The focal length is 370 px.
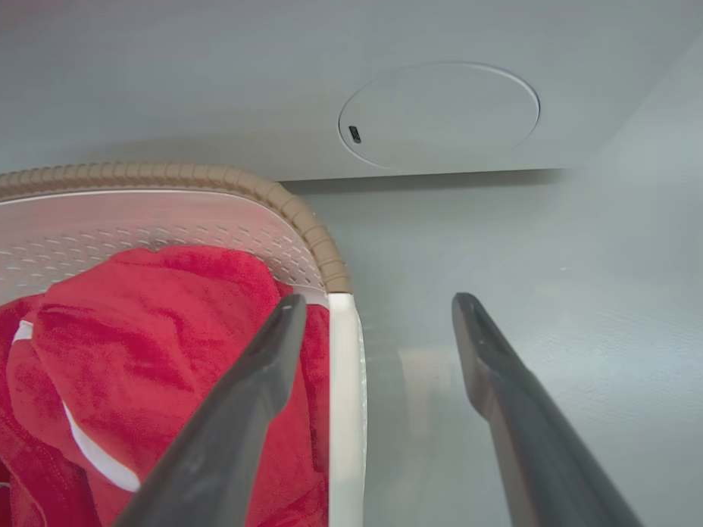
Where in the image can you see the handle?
[345,417]

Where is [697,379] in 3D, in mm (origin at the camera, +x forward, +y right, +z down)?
(198, 213, 71)

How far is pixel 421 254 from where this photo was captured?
0.268m

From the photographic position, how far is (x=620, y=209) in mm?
240

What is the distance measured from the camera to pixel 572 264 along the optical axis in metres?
0.241

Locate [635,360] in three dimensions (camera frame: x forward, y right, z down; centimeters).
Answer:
(21.3, 18.1, 6.1)

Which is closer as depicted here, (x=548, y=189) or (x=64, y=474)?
(x=64, y=474)

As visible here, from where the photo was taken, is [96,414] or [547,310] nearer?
[96,414]

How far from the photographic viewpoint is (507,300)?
0.249m

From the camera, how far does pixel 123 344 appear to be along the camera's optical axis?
0.195 metres

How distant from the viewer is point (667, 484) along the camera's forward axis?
0.618ft

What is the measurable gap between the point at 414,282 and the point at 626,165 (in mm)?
169

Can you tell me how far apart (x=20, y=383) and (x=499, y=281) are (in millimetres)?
285

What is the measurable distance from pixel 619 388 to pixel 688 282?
0.083 meters

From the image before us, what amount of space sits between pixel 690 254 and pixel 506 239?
0.385 feet

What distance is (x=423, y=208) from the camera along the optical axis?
0.282 m

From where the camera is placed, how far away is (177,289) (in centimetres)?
20.1

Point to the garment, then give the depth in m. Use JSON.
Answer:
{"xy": [156, 320], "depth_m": 0.196}

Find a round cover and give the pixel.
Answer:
(440, 115)
